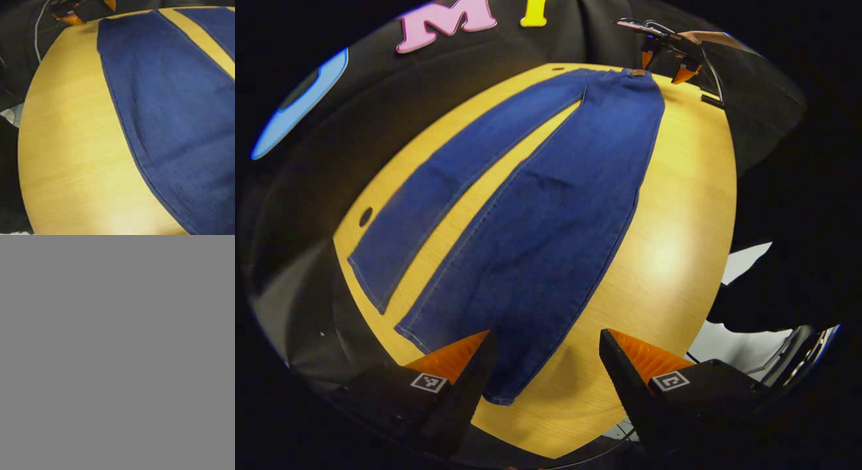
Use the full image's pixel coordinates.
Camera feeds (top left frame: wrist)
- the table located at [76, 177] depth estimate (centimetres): 26
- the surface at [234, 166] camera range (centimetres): 20
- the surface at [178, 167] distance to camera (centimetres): 22
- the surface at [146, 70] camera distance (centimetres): 35
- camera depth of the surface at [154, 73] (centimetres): 34
